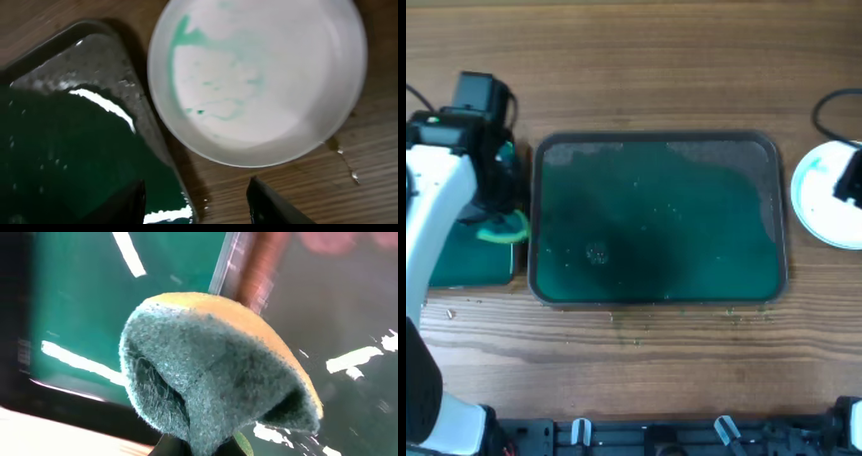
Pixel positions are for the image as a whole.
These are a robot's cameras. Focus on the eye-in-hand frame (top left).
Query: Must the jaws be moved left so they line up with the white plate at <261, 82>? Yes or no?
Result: no
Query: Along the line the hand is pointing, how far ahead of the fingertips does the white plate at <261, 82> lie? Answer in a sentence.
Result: Along the tool axis, the white plate at <261, 82> sits beyond the tool tip by 12.5 centimeters.
